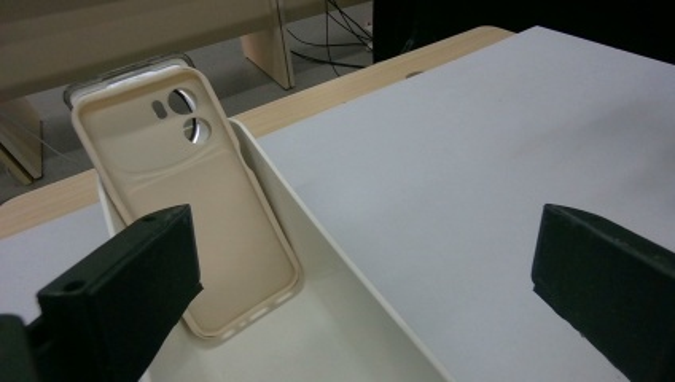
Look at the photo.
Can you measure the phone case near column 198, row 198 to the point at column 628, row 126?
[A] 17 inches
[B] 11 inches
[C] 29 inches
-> A
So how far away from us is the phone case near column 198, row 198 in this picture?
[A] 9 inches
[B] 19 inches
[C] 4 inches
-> A
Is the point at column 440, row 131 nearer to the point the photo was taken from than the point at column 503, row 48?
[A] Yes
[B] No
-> A
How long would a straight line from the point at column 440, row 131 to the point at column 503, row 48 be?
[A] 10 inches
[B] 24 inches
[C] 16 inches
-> A
